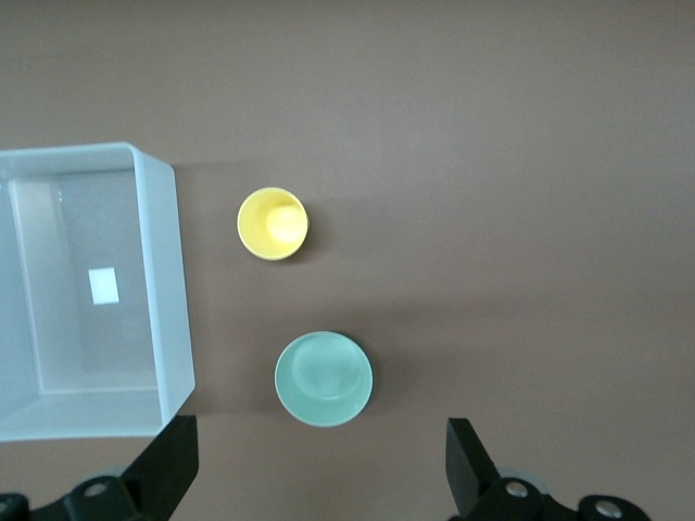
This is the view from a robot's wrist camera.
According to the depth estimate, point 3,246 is 21.2 inches from the camera.
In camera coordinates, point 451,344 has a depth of 21.4 inches.
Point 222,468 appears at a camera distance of 22.8 inches.
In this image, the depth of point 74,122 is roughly 21.1 inches.
